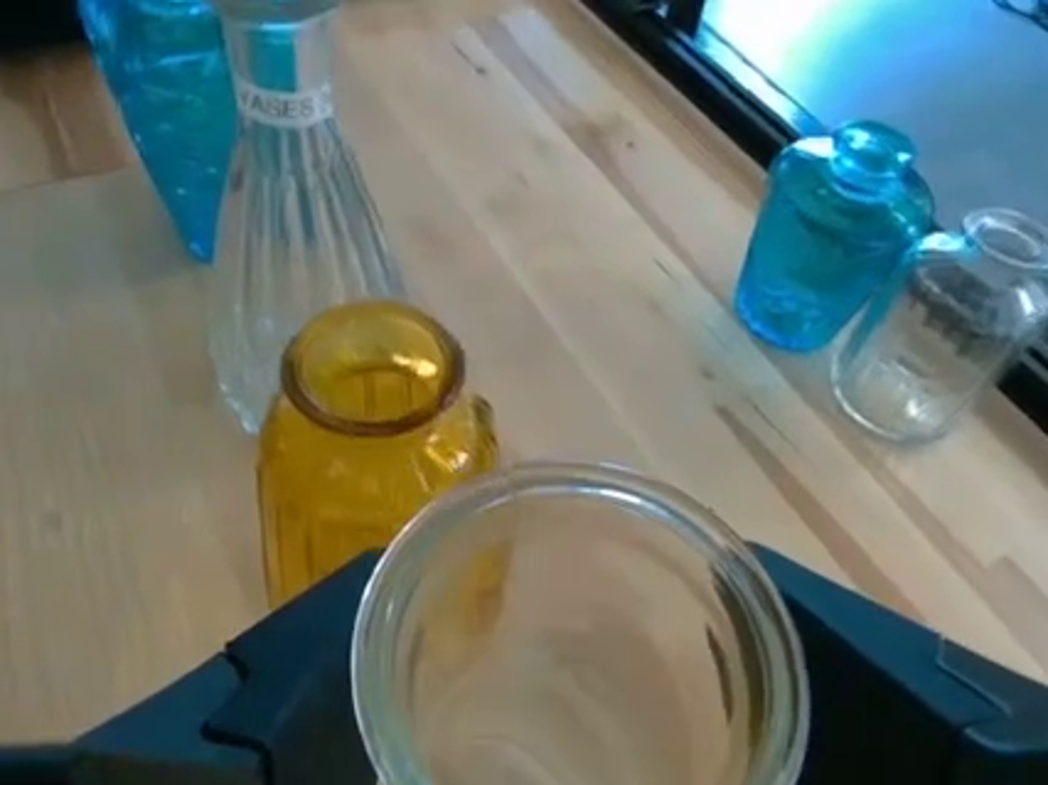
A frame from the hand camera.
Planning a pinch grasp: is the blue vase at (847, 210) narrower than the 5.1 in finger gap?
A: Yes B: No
A
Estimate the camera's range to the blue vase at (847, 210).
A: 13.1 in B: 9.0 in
A
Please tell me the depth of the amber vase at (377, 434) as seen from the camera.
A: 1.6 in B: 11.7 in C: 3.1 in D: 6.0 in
D
